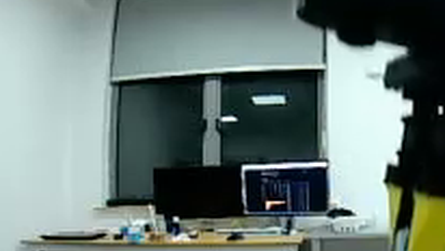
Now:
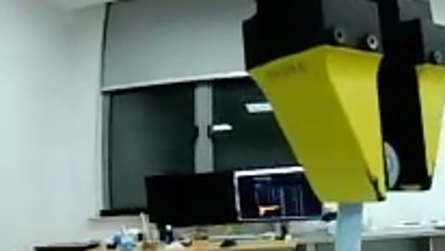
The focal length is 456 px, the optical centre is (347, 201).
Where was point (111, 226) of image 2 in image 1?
[117, 216]
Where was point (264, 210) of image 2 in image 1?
[270, 205]
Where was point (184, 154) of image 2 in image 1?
[192, 145]
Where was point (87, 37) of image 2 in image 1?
[97, 28]
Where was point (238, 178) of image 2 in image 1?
[246, 172]
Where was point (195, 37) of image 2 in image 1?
[205, 31]
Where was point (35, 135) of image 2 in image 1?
[44, 124]
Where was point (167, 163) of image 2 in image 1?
[174, 153]
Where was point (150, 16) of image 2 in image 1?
[161, 8]
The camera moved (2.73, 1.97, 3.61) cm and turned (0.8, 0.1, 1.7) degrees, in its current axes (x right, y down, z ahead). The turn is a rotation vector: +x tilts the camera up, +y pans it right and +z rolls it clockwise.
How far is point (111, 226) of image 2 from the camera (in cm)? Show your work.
In image 1: (117, 216)
Lens distortion: too large to triangulate
Estimated depth ~ 283.2 cm
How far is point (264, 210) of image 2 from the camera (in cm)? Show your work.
In image 1: (270, 205)
Lens distortion: small
Corrected for the turn = (270, 205) rotated by (-0.8, -0.1, -1.7) degrees = (269, 214)
Parallax in x = 269 - 264 = 5 px, too small to triangulate
Estimated depth ~ 271.3 cm
